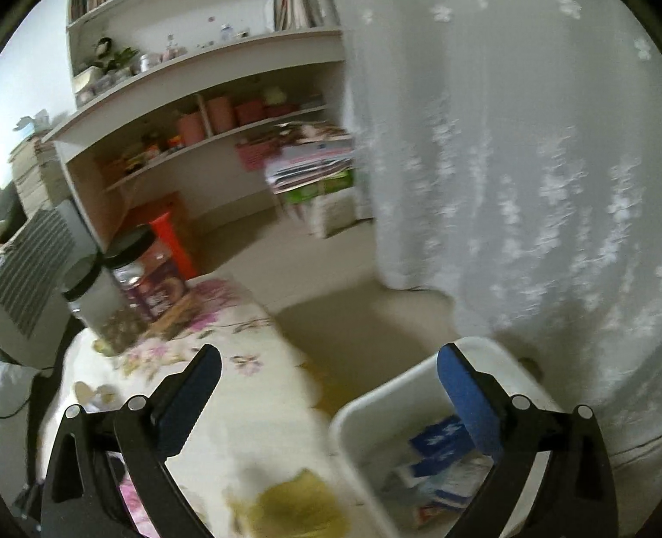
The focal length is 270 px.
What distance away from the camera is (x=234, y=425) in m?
0.254

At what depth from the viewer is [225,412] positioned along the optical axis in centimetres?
26.7

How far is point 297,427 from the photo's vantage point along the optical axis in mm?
248

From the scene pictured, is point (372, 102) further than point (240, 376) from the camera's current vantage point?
Yes

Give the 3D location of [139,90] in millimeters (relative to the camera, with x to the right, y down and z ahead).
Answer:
(-532, -501, 470)

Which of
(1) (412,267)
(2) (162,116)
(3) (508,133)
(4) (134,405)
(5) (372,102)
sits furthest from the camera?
(2) (162,116)

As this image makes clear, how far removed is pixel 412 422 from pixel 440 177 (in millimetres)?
455

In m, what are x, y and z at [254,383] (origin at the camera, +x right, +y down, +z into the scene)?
(-0.095, 0.140, 0.297)

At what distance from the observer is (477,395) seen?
0.238 feet

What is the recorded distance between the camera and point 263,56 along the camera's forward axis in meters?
0.579

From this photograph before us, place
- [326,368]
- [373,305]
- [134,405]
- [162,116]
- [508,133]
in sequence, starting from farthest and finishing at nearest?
[162,116] > [373,305] > [326,368] > [508,133] > [134,405]

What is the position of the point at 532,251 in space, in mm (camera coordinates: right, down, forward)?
(285, -27, 300)

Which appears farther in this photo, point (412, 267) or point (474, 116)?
point (412, 267)

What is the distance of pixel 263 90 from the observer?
0.864 metres

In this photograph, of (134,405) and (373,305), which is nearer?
(134,405)

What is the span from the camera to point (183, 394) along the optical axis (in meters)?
0.075

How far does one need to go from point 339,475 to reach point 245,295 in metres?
0.332

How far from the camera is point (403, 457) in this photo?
34.4 cm

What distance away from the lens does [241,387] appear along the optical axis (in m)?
0.293

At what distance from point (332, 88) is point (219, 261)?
81.4cm

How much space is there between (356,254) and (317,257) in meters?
0.133

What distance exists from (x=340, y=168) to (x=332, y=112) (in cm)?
28.1

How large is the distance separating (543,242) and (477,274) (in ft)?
0.535
